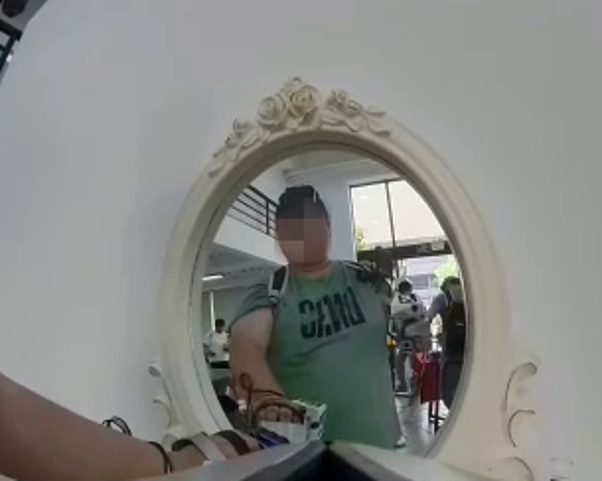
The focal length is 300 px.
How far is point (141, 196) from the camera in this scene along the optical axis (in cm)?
55.5

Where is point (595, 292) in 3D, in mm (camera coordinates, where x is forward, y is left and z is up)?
(267, -361, -48)

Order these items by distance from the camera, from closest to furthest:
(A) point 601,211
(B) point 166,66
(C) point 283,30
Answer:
(A) point 601,211 < (C) point 283,30 < (B) point 166,66

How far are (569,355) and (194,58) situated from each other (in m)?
0.793

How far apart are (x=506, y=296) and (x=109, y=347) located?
0.703 m

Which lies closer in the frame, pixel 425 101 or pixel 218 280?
pixel 425 101

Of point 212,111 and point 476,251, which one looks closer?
point 476,251

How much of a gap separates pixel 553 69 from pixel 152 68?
738mm

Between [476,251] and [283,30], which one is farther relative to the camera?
[283,30]

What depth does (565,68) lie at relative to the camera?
1.068 feet

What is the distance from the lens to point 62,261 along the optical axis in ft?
2.079

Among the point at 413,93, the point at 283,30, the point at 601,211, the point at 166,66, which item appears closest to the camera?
the point at 601,211

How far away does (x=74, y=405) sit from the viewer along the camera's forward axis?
570 millimetres

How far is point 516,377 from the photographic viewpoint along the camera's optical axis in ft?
0.926

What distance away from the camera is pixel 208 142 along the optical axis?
0.511m

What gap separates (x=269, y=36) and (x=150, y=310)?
1.747 feet

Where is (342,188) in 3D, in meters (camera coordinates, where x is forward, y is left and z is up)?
(0.461, -0.063, 0.081)

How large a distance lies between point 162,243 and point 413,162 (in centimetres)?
42.8

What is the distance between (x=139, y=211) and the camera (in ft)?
1.806

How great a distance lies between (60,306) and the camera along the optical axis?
61.9cm

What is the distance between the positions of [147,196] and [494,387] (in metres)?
0.642

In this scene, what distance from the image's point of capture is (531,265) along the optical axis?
0.304 meters

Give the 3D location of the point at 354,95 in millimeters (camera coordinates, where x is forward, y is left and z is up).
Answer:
(425, -74, 214)
